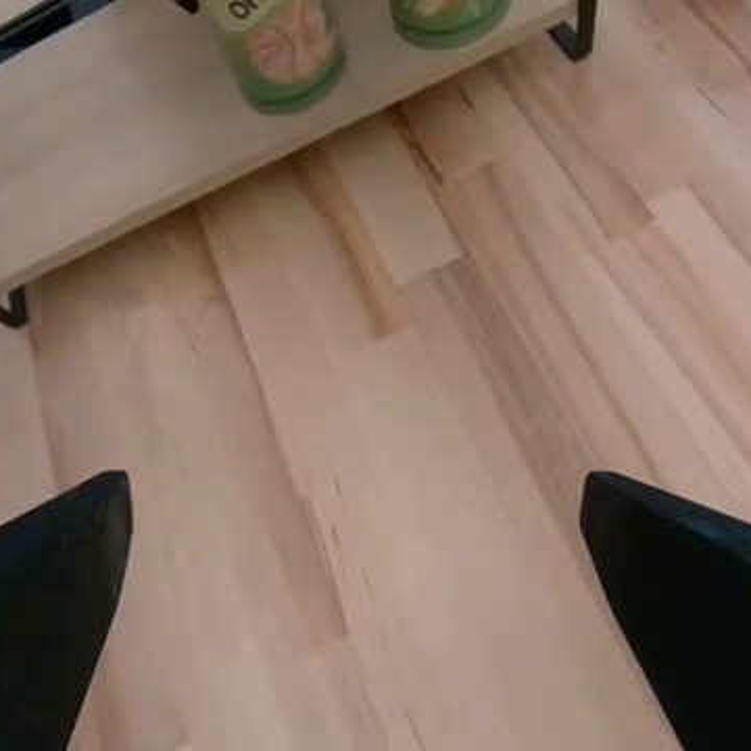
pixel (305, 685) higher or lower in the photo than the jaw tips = lower
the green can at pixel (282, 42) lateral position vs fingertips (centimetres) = 2.3 left
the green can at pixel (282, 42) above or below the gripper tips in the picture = above
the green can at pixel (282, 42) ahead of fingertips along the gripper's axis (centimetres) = 32.0
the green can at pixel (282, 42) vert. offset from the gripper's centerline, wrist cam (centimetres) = 10.0 up
